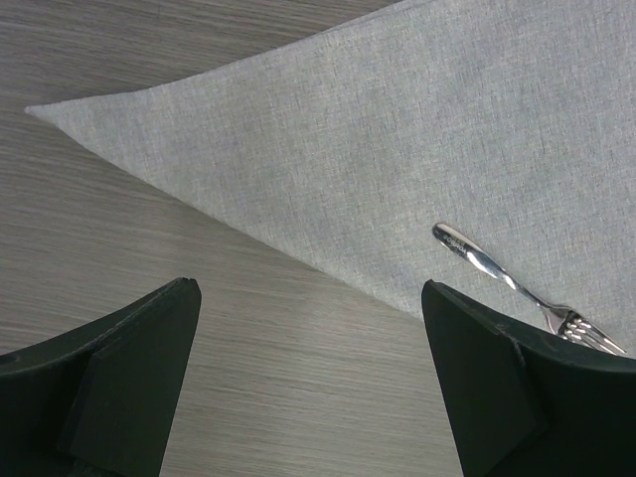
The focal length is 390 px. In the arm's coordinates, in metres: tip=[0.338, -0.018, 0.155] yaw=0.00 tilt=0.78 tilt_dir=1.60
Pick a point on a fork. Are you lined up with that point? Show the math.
Fork: pixel (563, 320)
Going straight down, the gripper lands at: (315, 247)
Offset right in the image ≈ 0.186 m
Offset up in the image ≈ -0.054 m
Image right, in the arm's axes = (cos(yaw), sin(yaw)) = (cos(0.00), sin(0.00)) = (1.000, 0.000)
Image up, in the arm's axes = (-sin(yaw), cos(yaw)) = (0.000, 1.000)
Move = offset right * image right + offset up * image up = 0.186 * (1.000, 0.000) + (-0.054) * (0.000, 1.000) = (0.186, -0.054) m
Goal = tip + move = (0.338, -0.018) + (0.186, -0.054) = (0.524, -0.072) m
Distance to move = sqrt(0.186^2 + (-0.054)^2) = 0.194 m
Lined up (within 0.02 m)? 0.194 >= 0.02, so no
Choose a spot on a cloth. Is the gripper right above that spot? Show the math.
Cloth: pixel (478, 116)
Going straight down, the gripper lands at: (315, 247)
Offset right in the image ≈ 0.114 m
Offset up in the image ≈ 0.093 m
Image right, in the arm's axes = (cos(yaw), sin(yaw)) = (cos(0.00), sin(0.00)) = (1.000, 0.000)
Image up, in the arm's axes = (-sin(yaw), cos(yaw)) = (0.000, 1.000)
Move = offset right * image right + offset up * image up = 0.114 * (1.000, 0.000) + 0.093 * (0.000, 1.000) = (0.114, 0.093) m
Goal = tip + move = (0.338, -0.018) + (0.114, 0.093) = (0.452, 0.075) m
Distance to move = sqrt(0.114^2 + 0.093^2) = 0.147 m
Lined up (within 0.02 m)? 0.147 >= 0.02, so no
